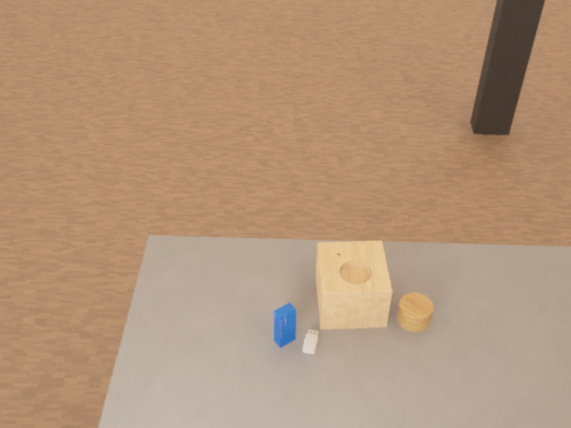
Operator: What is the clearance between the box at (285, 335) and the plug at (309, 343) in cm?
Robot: 1.2 cm
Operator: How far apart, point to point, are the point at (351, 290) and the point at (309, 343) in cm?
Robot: 9.1 cm
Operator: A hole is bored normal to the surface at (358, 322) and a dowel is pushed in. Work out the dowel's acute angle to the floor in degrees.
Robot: 0 degrees
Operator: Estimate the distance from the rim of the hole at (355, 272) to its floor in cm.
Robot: 1.0 cm
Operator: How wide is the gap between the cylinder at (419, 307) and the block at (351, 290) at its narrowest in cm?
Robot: 1.7 cm
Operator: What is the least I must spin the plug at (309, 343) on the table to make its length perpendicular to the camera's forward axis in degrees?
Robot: 77 degrees
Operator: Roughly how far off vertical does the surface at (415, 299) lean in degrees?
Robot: 90 degrees
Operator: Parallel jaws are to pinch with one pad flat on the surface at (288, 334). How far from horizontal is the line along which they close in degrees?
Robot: 0 degrees
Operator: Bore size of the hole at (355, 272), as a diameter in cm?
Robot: 4.3 cm
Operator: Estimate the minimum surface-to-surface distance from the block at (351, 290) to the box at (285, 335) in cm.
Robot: 3.8 cm
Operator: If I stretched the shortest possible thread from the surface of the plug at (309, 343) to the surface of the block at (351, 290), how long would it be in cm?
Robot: 0.8 cm
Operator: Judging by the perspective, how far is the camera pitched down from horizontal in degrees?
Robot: 42 degrees
